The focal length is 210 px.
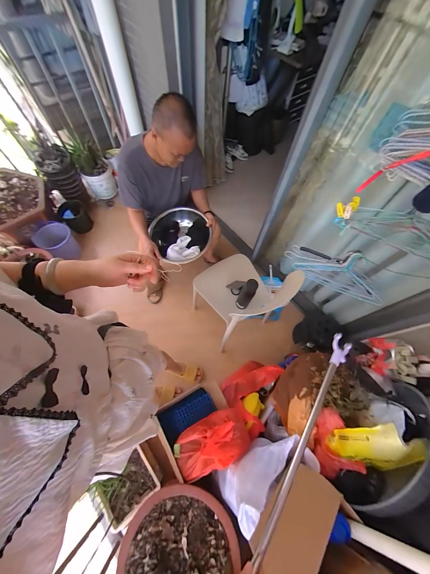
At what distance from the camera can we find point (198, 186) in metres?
1.240

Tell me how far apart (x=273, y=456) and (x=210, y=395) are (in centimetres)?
38.8

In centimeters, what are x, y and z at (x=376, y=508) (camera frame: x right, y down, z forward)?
(46.4, 63.4, 59.9)

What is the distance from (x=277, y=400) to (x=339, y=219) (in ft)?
2.704

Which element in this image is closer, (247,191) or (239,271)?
(239,271)

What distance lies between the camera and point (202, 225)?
1.179 m

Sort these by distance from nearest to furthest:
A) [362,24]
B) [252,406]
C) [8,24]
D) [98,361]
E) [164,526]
[98,361]
[362,24]
[164,526]
[252,406]
[8,24]

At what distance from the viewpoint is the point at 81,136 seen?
5.091ft

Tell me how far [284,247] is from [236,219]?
2.055ft

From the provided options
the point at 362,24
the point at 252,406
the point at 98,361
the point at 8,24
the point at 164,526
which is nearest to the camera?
the point at 98,361

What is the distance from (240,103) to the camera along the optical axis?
1657 millimetres

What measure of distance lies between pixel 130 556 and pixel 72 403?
36.08 inches

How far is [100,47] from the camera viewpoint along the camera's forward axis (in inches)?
46.75

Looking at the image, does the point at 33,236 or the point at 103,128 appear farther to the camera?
the point at 103,128

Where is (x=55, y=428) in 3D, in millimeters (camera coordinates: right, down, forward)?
(-161, 144, 212)

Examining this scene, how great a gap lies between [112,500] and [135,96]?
2216 mm

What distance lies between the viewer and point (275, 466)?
700 mm

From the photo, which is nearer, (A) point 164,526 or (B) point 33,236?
(A) point 164,526

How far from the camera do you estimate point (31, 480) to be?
0.190 m

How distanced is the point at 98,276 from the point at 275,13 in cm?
217.4

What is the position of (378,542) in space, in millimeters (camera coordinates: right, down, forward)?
(429, 672, 548)

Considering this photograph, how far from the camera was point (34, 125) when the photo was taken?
4.212 ft

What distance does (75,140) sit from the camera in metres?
1.479
